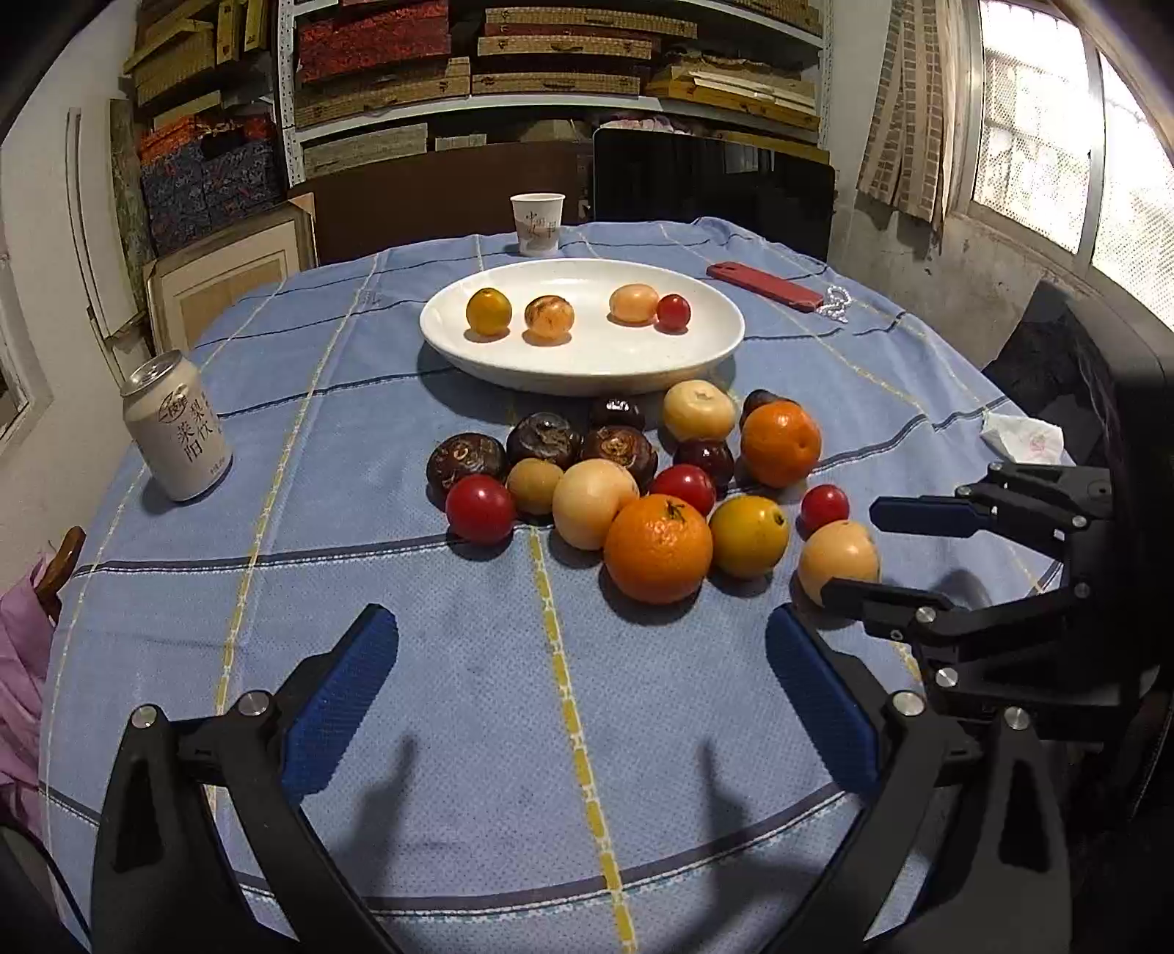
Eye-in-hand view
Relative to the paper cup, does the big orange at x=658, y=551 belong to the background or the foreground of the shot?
the foreground

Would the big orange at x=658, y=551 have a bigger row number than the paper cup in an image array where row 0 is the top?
yes

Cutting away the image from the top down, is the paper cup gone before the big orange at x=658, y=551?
yes

